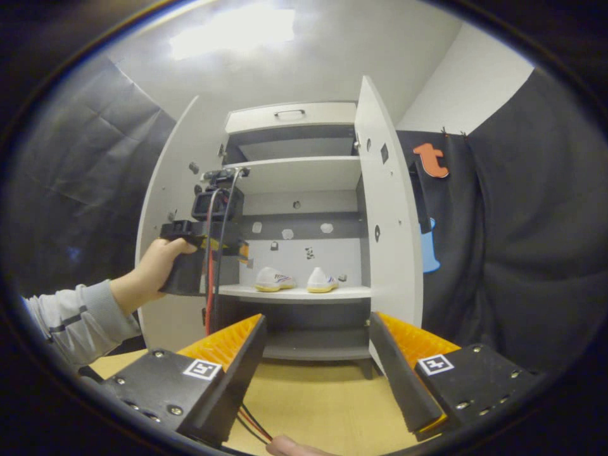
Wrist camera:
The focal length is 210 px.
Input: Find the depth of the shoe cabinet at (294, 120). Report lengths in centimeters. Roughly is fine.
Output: It's roughly 62 cm from the lens.
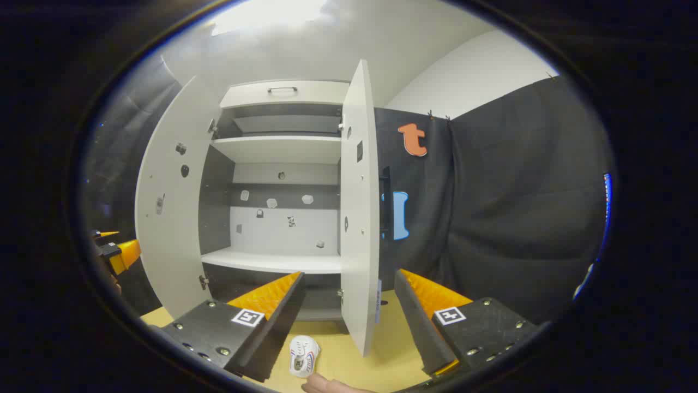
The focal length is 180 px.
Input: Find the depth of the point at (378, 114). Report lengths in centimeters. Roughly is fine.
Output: It's roughly 106 cm from the lens.
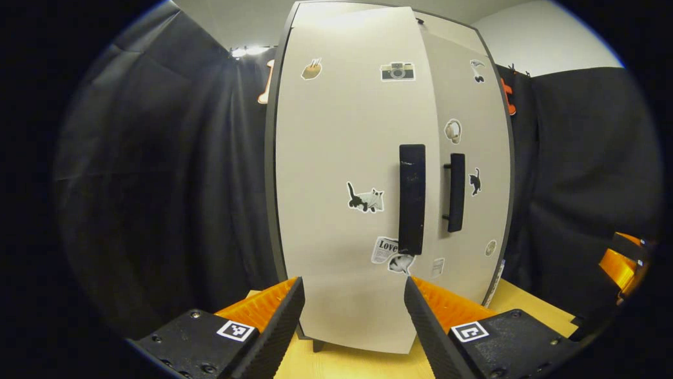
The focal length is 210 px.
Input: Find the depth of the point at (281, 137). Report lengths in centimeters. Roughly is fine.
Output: It's roughly 29 cm from the lens.
